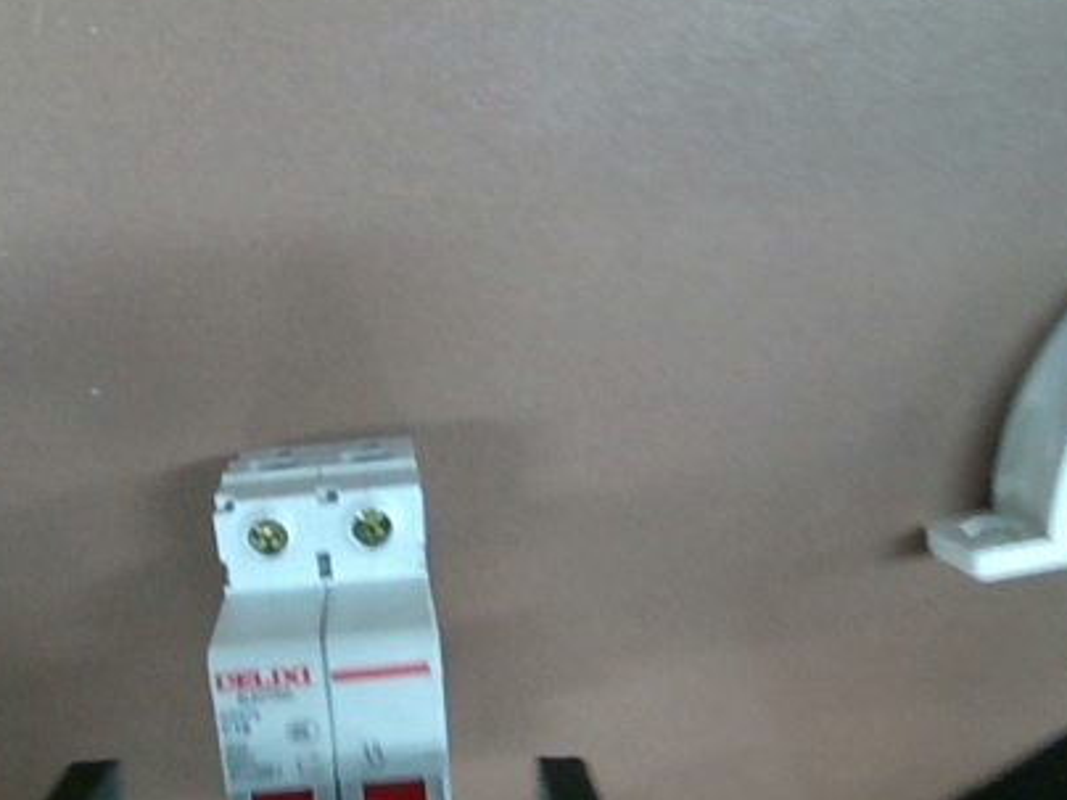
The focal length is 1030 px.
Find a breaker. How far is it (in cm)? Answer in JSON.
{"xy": [326, 671], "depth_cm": 15.6}
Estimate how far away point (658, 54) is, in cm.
19.6
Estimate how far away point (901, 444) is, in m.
0.216
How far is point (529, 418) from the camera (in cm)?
21.3
